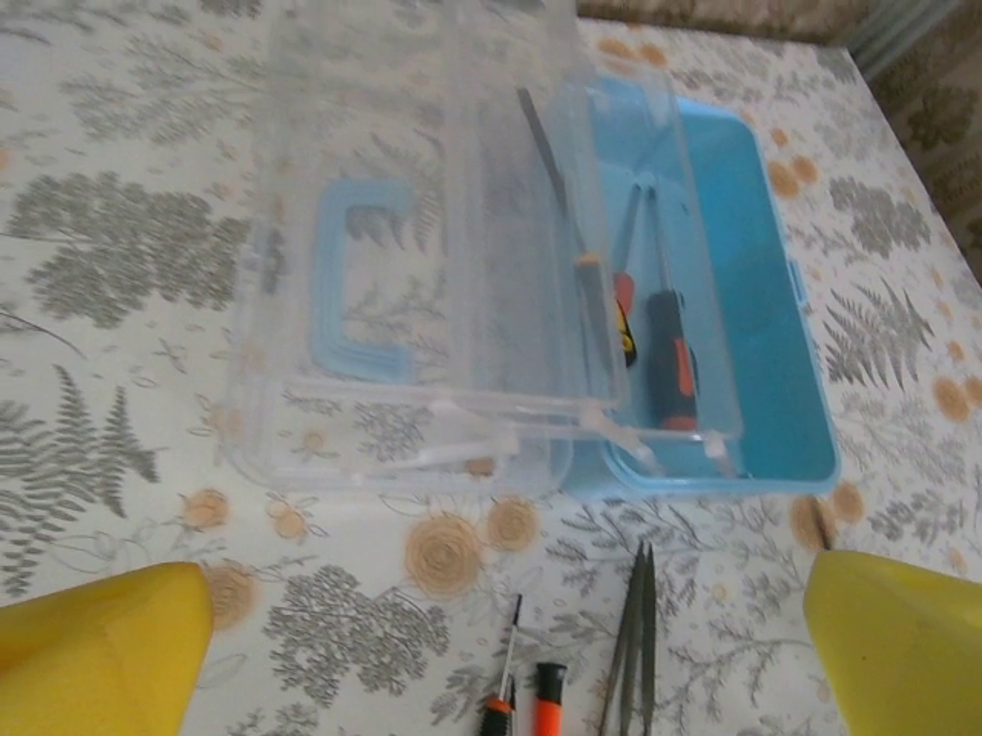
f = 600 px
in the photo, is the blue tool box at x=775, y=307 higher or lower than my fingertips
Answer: Higher.
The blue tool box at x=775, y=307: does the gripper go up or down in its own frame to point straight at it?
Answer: Down.
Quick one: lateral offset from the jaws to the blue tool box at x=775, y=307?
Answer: Right 6.9 inches.
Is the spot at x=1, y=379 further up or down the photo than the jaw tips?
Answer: Up.
